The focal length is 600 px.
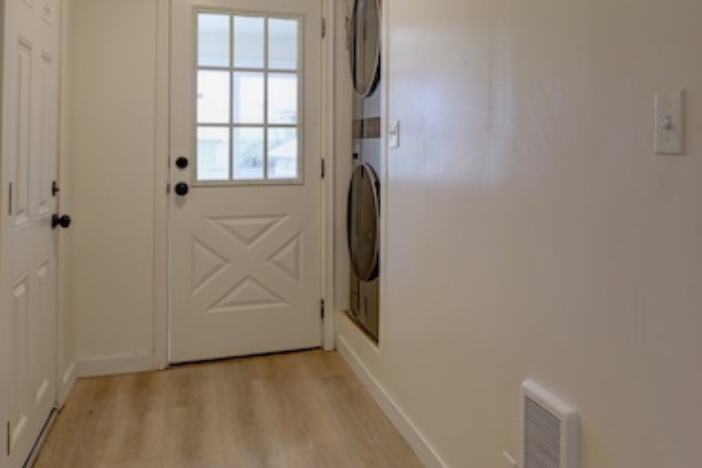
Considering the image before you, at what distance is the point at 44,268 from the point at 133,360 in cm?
96

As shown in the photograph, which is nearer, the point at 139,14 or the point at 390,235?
the point at 390,235

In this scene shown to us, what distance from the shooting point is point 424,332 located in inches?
94.4

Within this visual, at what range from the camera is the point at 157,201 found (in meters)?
3.43

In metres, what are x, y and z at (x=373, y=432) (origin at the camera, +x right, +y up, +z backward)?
(0.11, -0.87, -2.67)

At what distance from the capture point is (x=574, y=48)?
4.60 feet

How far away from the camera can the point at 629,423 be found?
1263mm

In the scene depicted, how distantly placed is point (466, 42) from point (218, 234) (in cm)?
206

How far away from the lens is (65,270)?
123 inches

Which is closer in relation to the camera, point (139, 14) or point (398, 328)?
point (398, 328)

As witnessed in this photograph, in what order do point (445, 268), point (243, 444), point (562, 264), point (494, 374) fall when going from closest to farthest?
point (562, 264) < point (494, 374) < point (445, 268) < point (243, 444)

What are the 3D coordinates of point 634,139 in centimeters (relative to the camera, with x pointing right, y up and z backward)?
(59, 20, -121)

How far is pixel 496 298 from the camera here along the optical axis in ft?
5.98

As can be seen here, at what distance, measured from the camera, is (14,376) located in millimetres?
2183

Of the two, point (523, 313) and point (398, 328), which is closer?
point (523, 313)

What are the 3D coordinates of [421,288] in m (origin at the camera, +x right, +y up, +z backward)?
(0.29, -0.22, -2.42)

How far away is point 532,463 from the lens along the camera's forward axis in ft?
5.28

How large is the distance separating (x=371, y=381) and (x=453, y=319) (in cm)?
106

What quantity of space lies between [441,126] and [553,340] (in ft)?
3.14

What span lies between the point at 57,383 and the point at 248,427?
3.14 feet

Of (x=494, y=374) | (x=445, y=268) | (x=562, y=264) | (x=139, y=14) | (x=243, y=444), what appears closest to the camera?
(x=562, y=264)

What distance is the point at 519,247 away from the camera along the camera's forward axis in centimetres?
169

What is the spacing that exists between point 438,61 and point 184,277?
204cm
